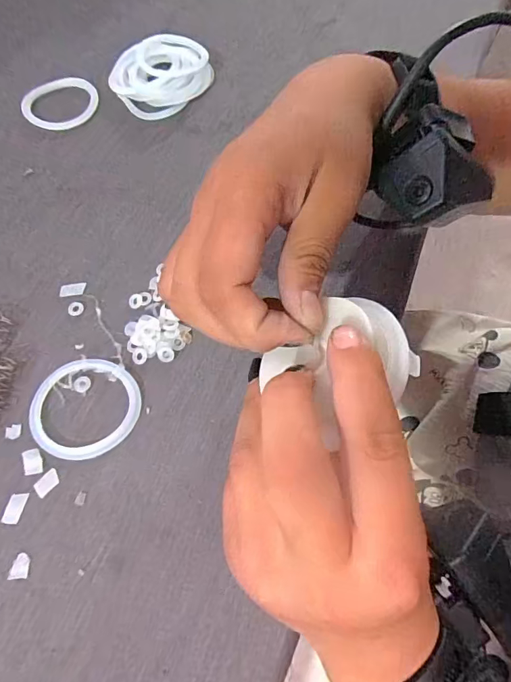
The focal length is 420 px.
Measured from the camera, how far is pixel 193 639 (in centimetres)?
18.4

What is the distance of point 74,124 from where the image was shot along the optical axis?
31.5 centimetres

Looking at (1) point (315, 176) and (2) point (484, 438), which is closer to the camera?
(1) point (315, 176)

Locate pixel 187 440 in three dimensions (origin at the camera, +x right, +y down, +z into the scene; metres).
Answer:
(-0.036, 0.052, 0.220)

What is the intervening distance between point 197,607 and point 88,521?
0.066 meters

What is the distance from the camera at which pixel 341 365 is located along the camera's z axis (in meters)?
0.123

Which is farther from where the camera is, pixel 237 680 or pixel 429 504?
pixel 429 504

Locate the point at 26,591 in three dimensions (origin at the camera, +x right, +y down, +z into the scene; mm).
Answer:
(-107, 116, 193)

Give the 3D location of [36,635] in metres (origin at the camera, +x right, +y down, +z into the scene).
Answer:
(-0.098, 0.132, 0.187)

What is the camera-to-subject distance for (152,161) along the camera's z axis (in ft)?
0.990

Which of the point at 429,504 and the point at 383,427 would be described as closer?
the point at 383,427

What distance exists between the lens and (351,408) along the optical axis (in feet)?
0.395

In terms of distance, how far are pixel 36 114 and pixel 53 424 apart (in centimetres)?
24.5

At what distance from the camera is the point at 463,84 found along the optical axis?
0.241 m

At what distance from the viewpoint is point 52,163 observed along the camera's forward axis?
0.300 meters

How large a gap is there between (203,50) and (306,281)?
11.48 inches

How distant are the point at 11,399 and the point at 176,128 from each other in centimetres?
22.0

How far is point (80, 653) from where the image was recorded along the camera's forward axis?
18.4 centimetres

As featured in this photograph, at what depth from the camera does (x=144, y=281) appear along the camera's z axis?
25.9 centimetres

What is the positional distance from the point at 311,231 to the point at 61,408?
0.167 m

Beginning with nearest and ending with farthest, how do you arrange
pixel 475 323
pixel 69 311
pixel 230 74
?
pixel 69 311 → pixel 230 74 → pixel 475 323

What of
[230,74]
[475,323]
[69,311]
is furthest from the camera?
[475,323]
